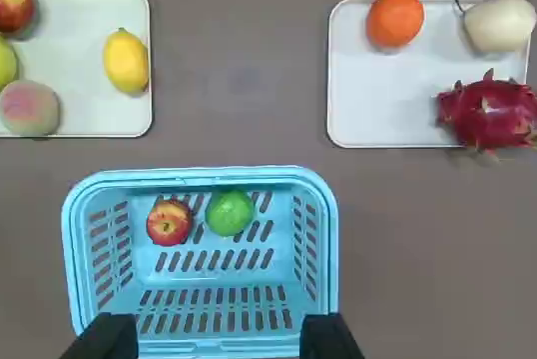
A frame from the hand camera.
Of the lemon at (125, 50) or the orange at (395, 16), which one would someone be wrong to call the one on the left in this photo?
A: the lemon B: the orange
B: the orange

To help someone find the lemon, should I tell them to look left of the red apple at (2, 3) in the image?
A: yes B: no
B: no

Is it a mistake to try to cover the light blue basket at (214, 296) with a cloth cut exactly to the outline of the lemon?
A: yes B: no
A: yes

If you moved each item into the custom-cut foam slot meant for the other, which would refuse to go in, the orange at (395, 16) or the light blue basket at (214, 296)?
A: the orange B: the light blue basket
B: the light blue basket

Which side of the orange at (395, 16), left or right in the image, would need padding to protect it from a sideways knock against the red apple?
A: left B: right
A: left

